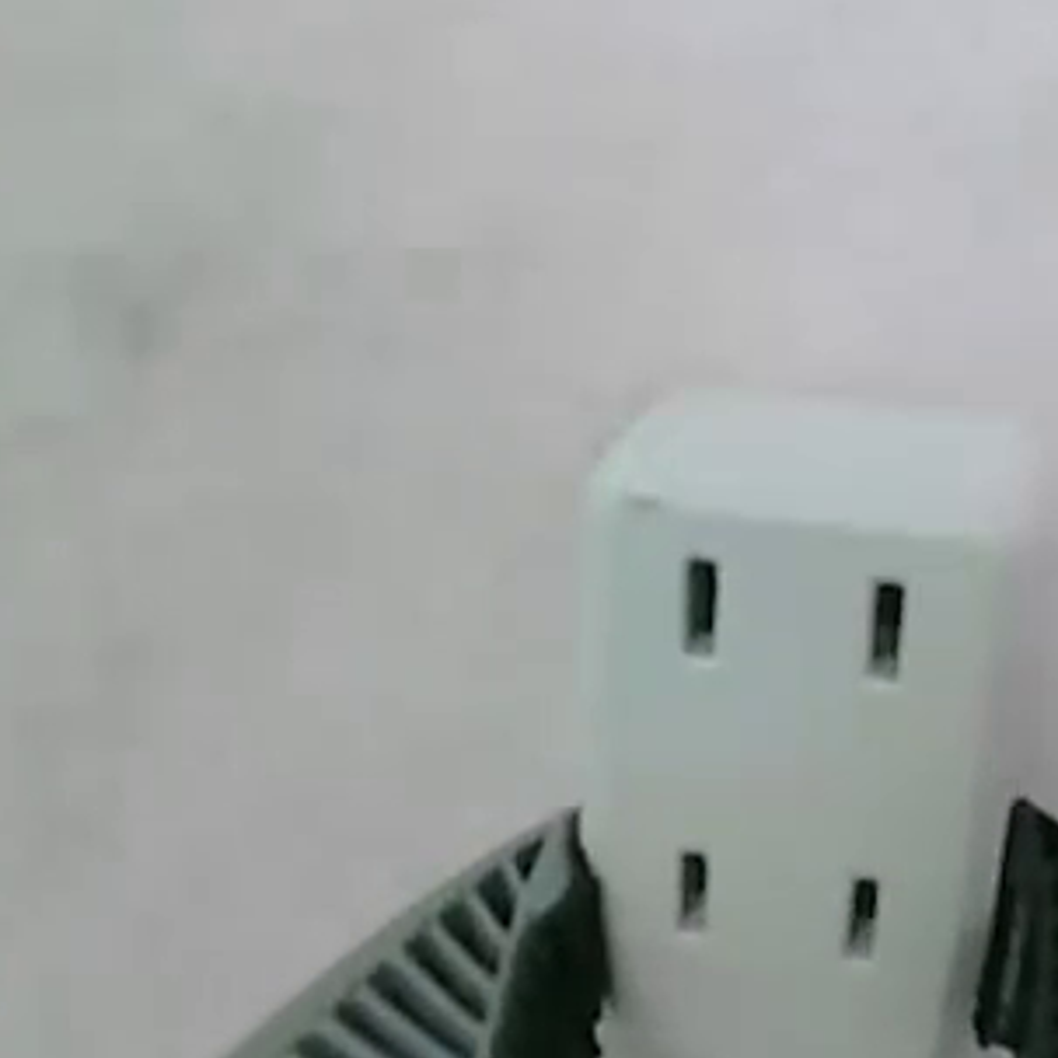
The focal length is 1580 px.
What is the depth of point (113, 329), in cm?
11.5
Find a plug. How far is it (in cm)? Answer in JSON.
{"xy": [797, 563], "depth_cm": 10.5}
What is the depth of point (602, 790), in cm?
11.5
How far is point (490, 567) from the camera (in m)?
0.124
